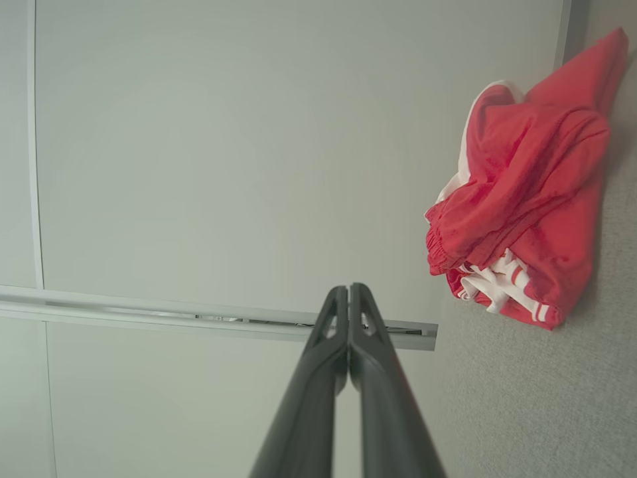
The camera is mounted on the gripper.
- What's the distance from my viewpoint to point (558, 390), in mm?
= 216
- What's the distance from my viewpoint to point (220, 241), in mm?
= 705
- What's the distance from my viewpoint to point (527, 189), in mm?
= 244
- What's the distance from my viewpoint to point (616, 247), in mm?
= 195
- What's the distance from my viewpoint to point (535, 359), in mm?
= 247
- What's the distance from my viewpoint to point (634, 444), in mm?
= 153
